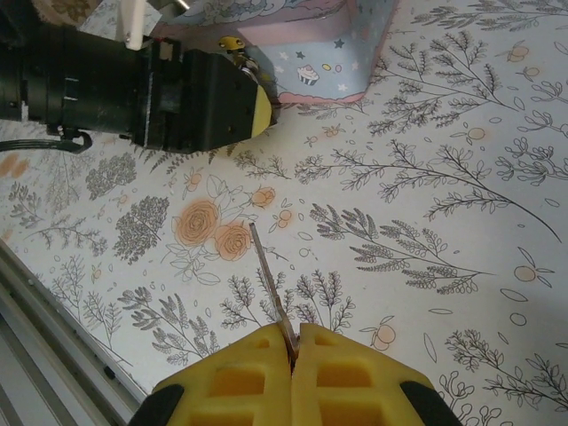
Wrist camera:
**Question:** Can you estimate how far the spot at (408, 204) is from the spot at (383, 38) (m)? Roughly is fine. Leave out the unit.
**Answer:** 0.16

**Question:** Please compare the spot at (408, 204) and the spot at (95, 368) and say which is nearer to the camera.
**Answer:** spot at (408, 204)

**Question:** Distance to the spot at (108, 214) exceeds distance to the spot at (353, 356) by how much (m)? Roughly is fine. Leave out the unit.
**Answer:** 0.25

**Question:** Find the depth of the spot at (383, 38). Report lengths in m. Roughly is fine. Leave out the unit.
**Answer:** 0.28

**Question:** How far back from the spot at (35, 98) is the spot at (334, 21) along the optical axis (m)? Roughly is fine. Leave out the unit.
**Answer:** 0.03

